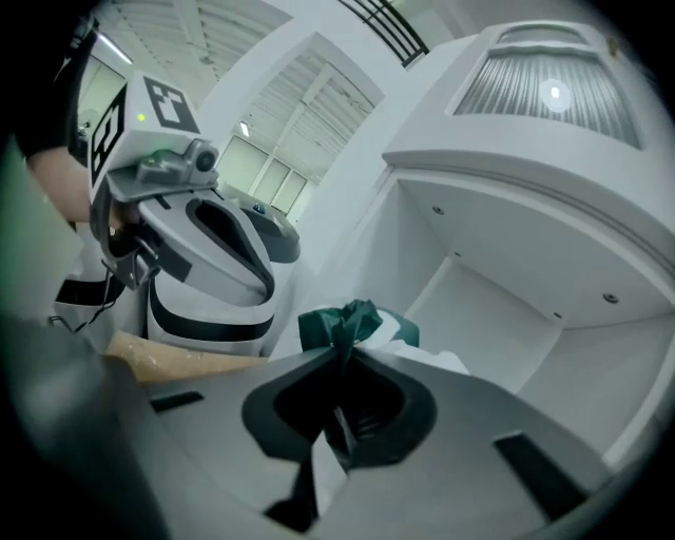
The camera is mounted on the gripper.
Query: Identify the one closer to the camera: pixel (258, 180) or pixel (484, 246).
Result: pixel (484, 246)
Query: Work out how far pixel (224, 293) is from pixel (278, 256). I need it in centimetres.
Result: 47.4 centimetres
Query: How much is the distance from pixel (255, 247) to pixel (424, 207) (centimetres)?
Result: 18.1 centimetres
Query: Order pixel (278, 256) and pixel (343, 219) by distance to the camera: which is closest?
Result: pixel (278, 256)
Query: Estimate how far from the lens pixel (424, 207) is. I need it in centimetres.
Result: 16.7 centimetres
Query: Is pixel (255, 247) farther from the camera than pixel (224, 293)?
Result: yes
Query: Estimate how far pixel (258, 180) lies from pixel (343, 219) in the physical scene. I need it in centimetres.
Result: 516.3 centimetres
